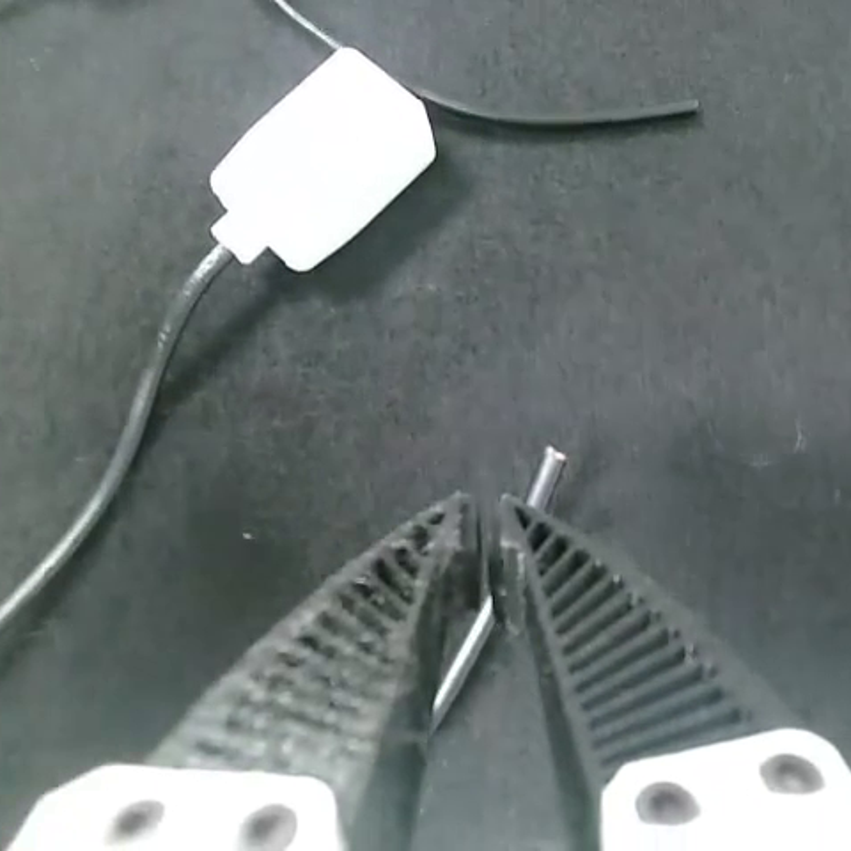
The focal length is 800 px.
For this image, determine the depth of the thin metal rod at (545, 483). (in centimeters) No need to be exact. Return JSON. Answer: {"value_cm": 18}
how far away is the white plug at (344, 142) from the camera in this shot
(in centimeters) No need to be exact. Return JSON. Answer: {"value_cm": 19}
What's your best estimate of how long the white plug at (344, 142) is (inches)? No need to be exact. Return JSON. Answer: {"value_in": 2}
